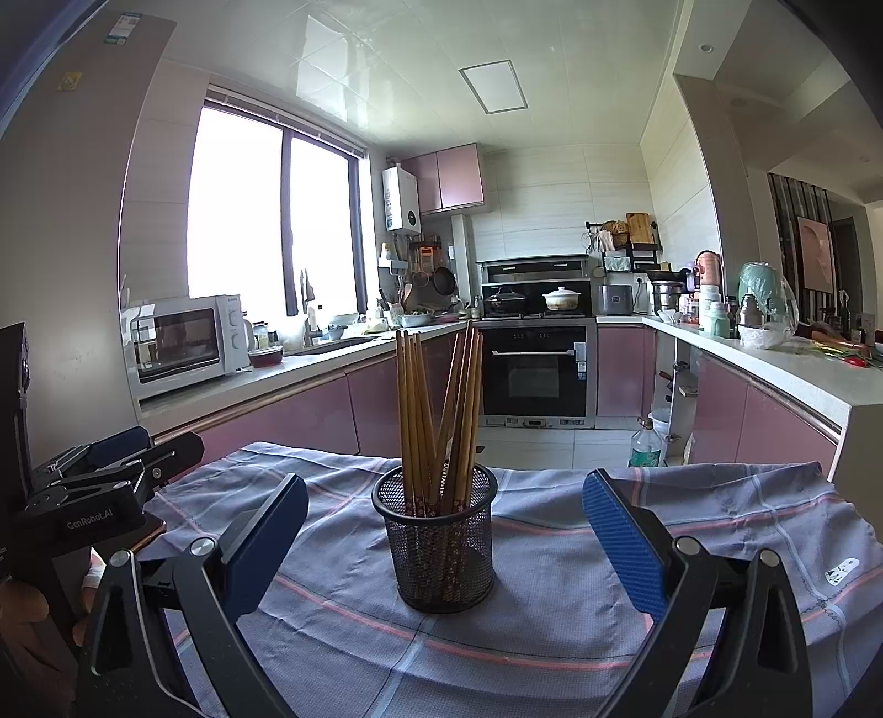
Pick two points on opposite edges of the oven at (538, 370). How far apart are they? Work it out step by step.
Real size ≈ 76.1 cm
Opposite edges: (538, 320), (538, 427)
Apparent size = 427 − 320 = 107 px
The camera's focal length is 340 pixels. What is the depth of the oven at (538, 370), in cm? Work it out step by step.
Distance = focal length × real size / apparent size = 340 × 76.1 / 107 = 241.8 cm
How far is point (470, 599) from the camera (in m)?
0.220
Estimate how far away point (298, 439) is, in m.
0.934
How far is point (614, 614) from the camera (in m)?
0.182
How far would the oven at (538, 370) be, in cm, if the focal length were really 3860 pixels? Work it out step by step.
Distance = focal length × real size / apparent size = 3860 × 76.1 / 107 = 2745.3 cm
